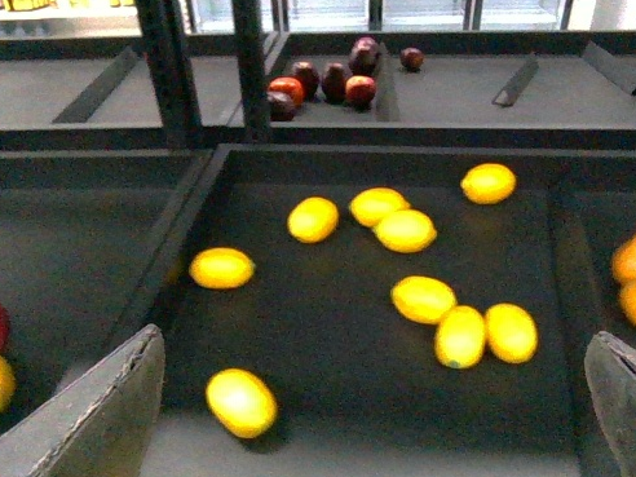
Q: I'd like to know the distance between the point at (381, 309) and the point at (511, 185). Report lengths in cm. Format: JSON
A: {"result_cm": 34}
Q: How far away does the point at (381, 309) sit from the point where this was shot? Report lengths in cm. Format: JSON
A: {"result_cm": 70}
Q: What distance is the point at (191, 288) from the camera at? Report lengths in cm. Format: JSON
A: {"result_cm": 75}
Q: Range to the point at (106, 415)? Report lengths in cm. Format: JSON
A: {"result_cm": 8}
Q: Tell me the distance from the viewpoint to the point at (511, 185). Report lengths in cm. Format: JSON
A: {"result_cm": 86}
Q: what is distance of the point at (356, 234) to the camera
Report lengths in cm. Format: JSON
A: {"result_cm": 84}
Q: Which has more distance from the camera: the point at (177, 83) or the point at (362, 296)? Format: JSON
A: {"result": "point at (177, 83)"}
